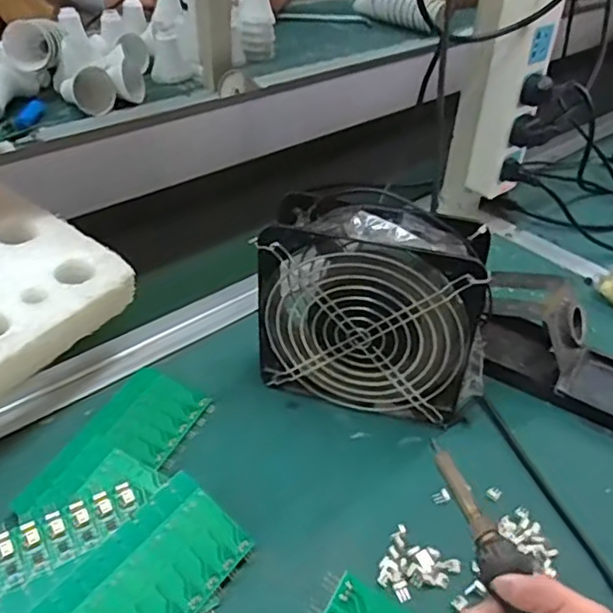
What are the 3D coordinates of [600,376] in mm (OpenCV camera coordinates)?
(238, 56, 502)

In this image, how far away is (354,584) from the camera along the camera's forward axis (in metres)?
0.26

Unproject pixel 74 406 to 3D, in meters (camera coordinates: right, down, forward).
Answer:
(-0.174, 0.075, 0.470)

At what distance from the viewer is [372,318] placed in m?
0.42

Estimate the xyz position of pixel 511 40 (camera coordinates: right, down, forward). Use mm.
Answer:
(191, -247, 573)

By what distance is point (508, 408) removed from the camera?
0.48 meters

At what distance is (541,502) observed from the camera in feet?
1.36

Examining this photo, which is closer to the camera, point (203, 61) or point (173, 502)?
point (173, 502)

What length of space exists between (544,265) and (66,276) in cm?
45.7

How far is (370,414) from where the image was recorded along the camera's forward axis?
47.1cm

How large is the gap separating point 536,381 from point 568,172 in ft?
1.32

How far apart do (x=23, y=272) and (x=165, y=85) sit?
66.6cm

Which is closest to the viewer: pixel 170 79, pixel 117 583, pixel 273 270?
pixel 117 583

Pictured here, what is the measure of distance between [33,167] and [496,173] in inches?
18.85

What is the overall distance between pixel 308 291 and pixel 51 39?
0.72 metres

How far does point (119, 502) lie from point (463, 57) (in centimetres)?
51.7

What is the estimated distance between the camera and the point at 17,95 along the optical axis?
90.9cm

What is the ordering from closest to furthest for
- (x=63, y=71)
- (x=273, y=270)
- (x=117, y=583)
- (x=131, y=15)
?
(x=117, y=583) → (x=273, y=270) → (x=63, y=71) → (x=131, y=15)

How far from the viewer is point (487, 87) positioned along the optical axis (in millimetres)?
612

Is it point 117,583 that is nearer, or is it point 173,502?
point 117,583

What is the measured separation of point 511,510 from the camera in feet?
1.35

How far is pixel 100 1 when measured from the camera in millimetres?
1510
